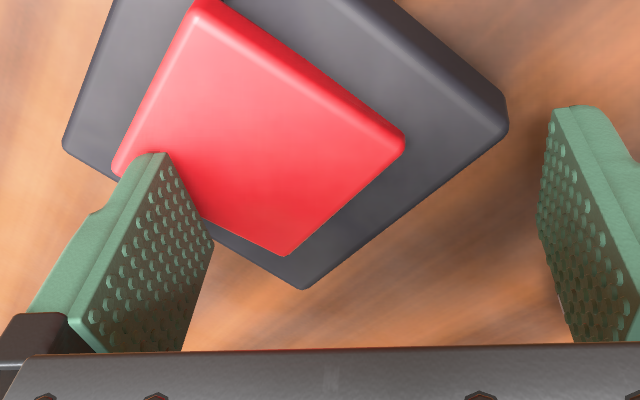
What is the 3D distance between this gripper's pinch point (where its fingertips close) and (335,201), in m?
0.007

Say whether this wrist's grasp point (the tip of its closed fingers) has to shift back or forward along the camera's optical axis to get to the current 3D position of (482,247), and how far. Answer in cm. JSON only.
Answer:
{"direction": "forward", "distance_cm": 4.0}

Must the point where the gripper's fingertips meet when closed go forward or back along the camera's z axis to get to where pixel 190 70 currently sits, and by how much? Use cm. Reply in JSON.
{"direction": "back", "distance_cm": 2.2}

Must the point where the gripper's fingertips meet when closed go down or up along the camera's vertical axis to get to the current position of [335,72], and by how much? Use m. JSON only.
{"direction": "up", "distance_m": 0.027}

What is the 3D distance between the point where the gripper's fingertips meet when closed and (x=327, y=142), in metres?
0.017

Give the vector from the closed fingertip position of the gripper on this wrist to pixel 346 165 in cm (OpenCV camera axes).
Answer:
(-0.3, -0.5, -0.6)

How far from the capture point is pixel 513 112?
0.443 feet

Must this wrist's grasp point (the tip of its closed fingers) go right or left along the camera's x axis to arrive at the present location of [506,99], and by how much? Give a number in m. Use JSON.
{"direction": "right", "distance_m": 0.041}

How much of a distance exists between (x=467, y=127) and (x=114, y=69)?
92 millimetres

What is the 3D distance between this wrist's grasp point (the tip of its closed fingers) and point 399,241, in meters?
0.053

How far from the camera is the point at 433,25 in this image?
0.123 m

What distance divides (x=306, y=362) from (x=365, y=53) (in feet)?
0.236

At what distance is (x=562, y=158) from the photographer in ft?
0.342

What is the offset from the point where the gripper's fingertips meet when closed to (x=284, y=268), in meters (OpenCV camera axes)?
(-0.022, 0.027, 0.037)

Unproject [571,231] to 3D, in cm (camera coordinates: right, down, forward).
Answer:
(5.2, 0.7, 10.0)

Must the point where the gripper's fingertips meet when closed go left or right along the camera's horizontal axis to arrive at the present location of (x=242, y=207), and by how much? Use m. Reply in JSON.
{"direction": "left", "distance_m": 0.032}

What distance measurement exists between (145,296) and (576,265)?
0.094 m

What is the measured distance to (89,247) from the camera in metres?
0.103

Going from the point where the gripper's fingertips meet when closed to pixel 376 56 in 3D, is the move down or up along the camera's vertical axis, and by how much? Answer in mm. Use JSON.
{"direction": "up", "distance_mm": 29}

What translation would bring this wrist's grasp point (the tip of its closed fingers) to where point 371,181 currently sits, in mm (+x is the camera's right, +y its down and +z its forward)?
(5, -2, 4)
